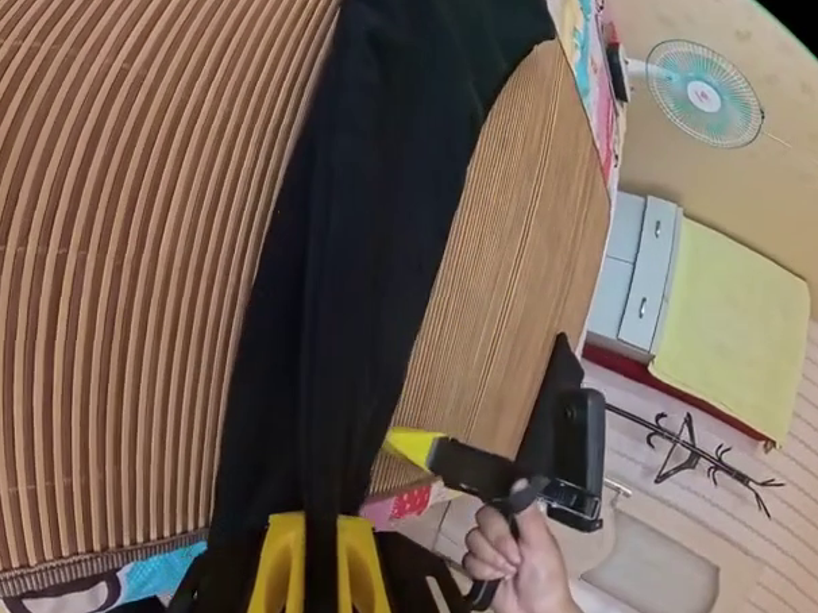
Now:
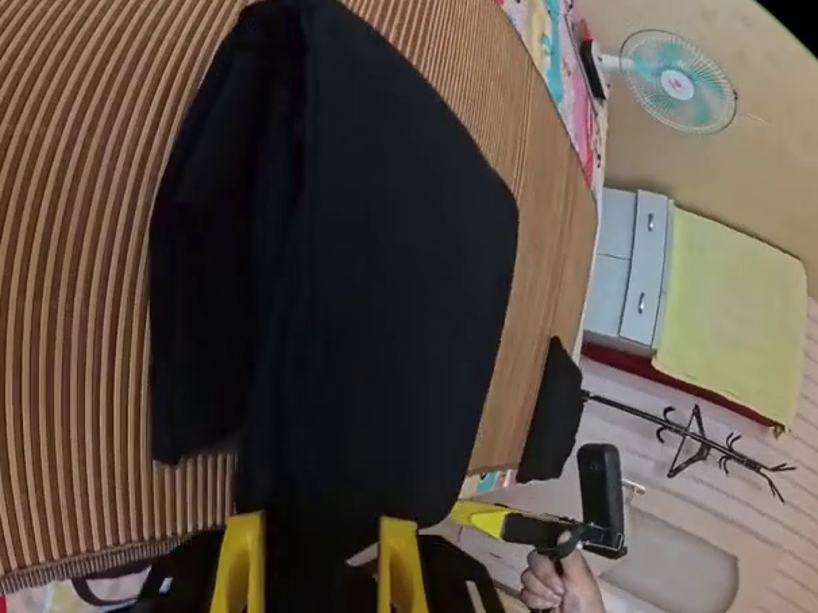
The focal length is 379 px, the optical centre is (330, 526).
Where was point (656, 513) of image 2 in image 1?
[640, 517]
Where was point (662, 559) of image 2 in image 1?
[642, 563]
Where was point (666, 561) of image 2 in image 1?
[646, 564]
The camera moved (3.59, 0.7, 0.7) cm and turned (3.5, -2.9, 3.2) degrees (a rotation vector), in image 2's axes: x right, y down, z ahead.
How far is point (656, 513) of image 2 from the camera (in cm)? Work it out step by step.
Match in image 1: (640, 517)
Lens distortion: too large to triangulate
Depth ≈ 187.4 cm
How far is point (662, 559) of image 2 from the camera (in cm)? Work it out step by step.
Match in image 1: (642, 563)
Lens distortion: too large to triangulate
Depth ≈ 189.3 cm
